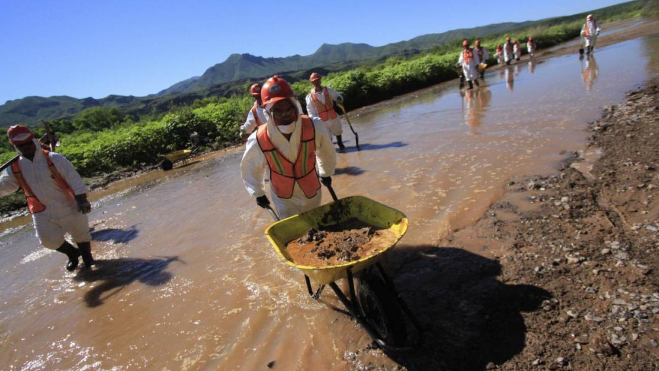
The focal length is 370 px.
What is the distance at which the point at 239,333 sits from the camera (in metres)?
3.29

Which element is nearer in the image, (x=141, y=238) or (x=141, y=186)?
(x=141, y=238)

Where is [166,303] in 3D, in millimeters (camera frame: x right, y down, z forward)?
(-1795, 1291, 4078)

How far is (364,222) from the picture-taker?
3186mm

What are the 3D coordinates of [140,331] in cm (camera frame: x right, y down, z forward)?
(-186, 143, 364)

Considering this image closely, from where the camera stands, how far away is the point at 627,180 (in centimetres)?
413

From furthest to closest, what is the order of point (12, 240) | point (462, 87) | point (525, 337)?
point (462, 87) > point (12, 240) > point (525, 337)

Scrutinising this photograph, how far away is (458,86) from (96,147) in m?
17.2

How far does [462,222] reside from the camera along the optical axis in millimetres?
4254

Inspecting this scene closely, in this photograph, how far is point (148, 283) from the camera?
4617 millimetres

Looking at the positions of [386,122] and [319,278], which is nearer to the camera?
[319,278]

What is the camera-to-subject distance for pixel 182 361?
10.2 ft

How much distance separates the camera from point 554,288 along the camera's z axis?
9.07ft

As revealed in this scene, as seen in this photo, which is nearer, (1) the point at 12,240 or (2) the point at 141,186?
(1) the point at 12,240

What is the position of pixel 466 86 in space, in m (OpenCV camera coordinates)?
(6.95, -5.04, 18.83)

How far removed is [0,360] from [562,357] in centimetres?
490

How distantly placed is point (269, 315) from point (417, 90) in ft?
68.8

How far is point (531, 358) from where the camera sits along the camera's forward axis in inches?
88.6

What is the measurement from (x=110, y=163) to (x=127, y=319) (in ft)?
36.1

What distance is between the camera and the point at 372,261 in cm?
230

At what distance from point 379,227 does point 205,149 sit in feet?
42.4

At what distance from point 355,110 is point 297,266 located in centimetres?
1692

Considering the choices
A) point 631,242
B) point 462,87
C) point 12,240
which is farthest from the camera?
point 462,87
